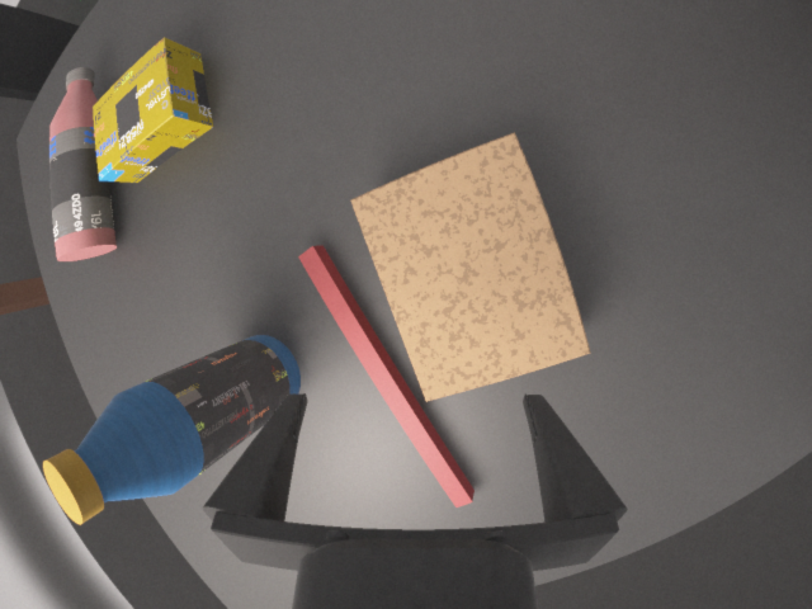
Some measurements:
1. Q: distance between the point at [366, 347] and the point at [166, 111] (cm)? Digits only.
20.2
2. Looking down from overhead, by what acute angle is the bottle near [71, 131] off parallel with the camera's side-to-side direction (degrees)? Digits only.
79
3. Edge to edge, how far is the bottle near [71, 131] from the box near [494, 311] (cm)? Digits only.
23.3
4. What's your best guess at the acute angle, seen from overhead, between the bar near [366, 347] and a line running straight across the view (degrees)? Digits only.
58
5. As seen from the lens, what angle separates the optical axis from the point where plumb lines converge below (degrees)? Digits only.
18
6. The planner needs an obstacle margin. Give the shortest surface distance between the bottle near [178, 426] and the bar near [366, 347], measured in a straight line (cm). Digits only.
4.9
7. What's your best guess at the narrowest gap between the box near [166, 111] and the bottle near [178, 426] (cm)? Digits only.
15.4
